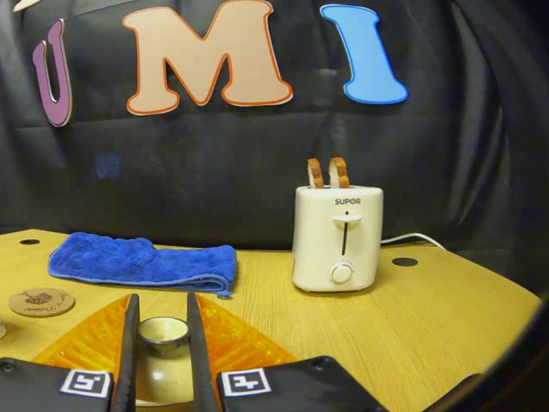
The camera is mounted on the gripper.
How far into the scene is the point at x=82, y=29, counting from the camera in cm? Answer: 47.9
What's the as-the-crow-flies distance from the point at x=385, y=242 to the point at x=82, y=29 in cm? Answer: 103.3
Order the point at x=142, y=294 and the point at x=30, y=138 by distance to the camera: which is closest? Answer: point at x=142, y=294
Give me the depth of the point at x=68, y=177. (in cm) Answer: 57.4
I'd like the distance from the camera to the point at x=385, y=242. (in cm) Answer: 65.6
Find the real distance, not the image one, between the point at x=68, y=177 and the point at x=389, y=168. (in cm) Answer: 81.4
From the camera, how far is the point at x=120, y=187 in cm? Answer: 59.9
